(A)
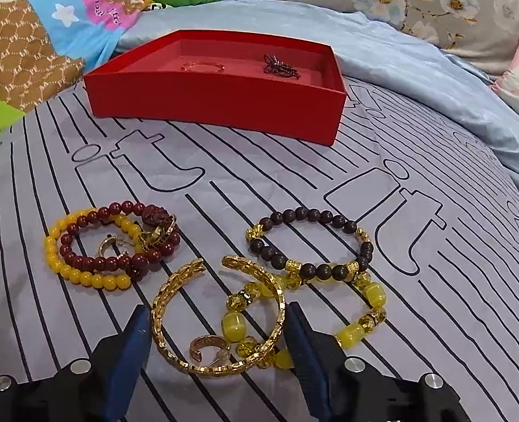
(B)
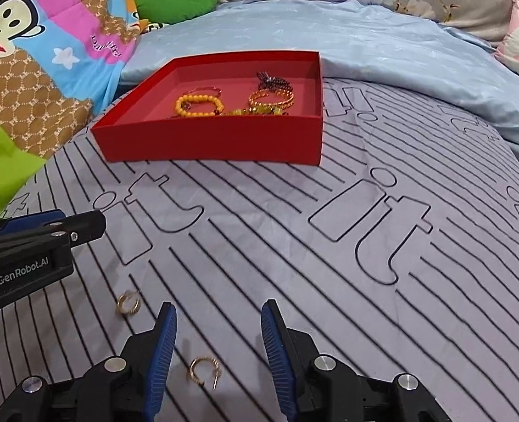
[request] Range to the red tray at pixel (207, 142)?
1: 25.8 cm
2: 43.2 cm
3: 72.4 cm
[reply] 1
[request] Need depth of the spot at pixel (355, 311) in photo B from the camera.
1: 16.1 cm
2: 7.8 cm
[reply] 1
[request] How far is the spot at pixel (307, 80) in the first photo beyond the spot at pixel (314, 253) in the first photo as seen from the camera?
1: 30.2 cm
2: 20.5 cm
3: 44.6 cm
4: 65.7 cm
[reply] 2
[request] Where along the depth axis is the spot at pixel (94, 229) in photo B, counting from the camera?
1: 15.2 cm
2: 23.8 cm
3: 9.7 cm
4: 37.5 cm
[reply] 1
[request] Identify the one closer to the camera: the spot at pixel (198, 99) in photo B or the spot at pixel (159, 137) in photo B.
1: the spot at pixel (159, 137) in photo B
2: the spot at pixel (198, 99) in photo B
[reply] 1
